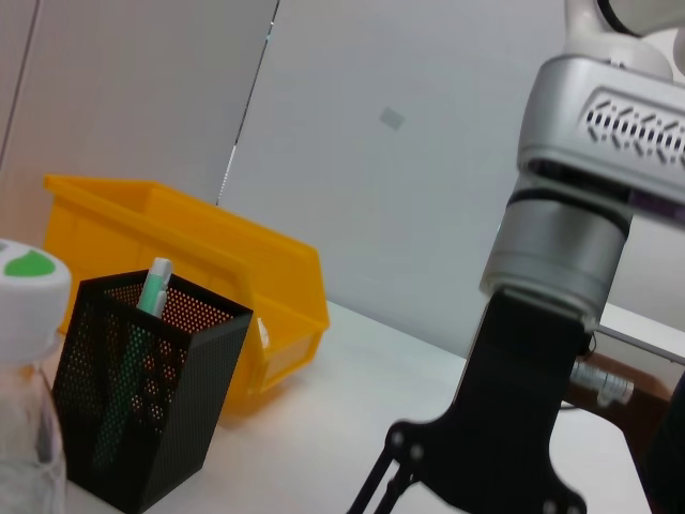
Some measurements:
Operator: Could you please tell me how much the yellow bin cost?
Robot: Can't tell from the photo.
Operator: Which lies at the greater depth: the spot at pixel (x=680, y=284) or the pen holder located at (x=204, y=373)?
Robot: the spot at pixel (x=680, y=284)
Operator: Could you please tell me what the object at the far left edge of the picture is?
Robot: It is a clear bottle with a white cap that has a green mark on it.
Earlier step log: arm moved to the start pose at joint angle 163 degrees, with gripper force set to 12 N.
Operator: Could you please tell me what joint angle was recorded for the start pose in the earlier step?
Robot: The recorded joint angle was 163 degrees.
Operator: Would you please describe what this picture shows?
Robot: A robot arm with a black gripper reaches over a white table that holds a black mesh pen holder, a yellow plastic bin and a clear bottle with a white cap.
